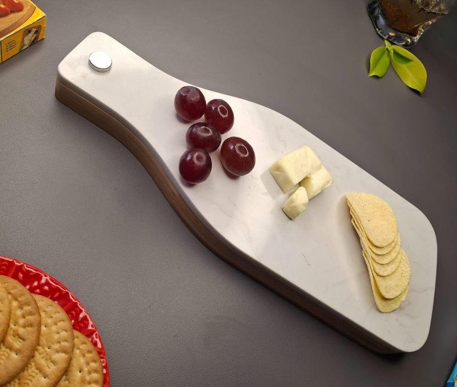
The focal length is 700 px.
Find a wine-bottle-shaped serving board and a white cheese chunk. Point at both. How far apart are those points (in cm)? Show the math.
Wine-bottle-shaped serving board: pixel (256, 197), depth ≈ 48.8 cm
White cheese chunk: pixel (295, 167), depth ≈ 49.1 cm
Difference across the image ≈ 3.4 cm
Depth difference = 49.1 - 48.8 = 0.3 cm
Distance = √(difference across the image² + depth difference²) = √(3.4² + 0.3²) = 3.4 cm
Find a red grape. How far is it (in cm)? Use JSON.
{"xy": [237, 156], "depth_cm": 46.9}
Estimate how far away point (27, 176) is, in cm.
46.3
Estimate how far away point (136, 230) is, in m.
0.47
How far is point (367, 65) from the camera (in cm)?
64.7
